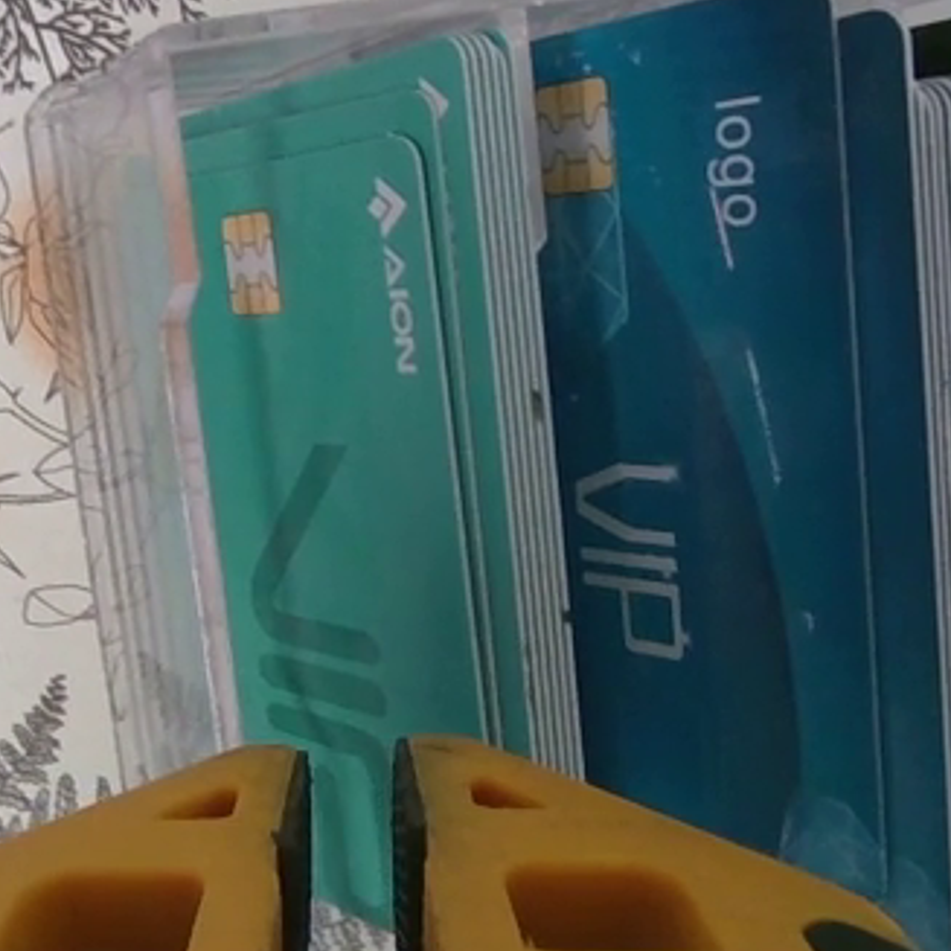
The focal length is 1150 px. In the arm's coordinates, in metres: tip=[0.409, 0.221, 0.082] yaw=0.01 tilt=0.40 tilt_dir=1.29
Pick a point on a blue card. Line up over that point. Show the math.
Blue card: at (687, 120)
Where the gripper would land: (317, 668)
Offset right in the image: about 0.033 m
Offset up in the image: about 0.057 m
Image right, in the arm's axes = (cos(yaw), sin(yaw)) = (cos(0.01), sin(0.01)) = (1.000, 0.010)
Image up, in the arm's axes = (-sin(yaw), cos(yaw)) = (-0.010, 1.000)
Move = offset right * image right + offset up * image up = 0.033 * (1.000, 0.010) + 0.057 * (-0.010, 1.000) = (0.032, 0.057) m
Target = tip + move = (0.409, 0.221) + (0.032, 0.057) = (0.441, 0.278) m
Length of the move = sqrt(0.032^2 + 0.057^2) = 0.065 m
Already lined up (within 0.02 m)? 0.065 >= 0.02, so no
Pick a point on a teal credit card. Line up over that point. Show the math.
Teal credit card: at (321, 324)
Where the gripper would land: (317, 668)
Offset right in the image: about 0.000 m
Offset up in the image: about 0.038 m
Image right, in the arm's axes = (cos(yaw), sin(yaw)) = (cos(0.01), sin(0.01)) = (1.000, 0.010)
Image up, in the arm's axes = (-sin(yaw), cos(yaw)) = (-0.010, 1.000)
Move = offset right * image right + offset up * image up = 0.000 * (1.000, 0.010) + 0.038 * (-0.010, 1.000) = (0.000, 0.038) m
Target = tip + move = (0.409, 0.221) + (0.000, 0.038) = (0.409, 0.259) m
Length of the move = sqrt(0.000^2 + 0.038^2) = 0.038 m
Already lined up (within 0.02 m)? 0.038 >= 0.02, so no
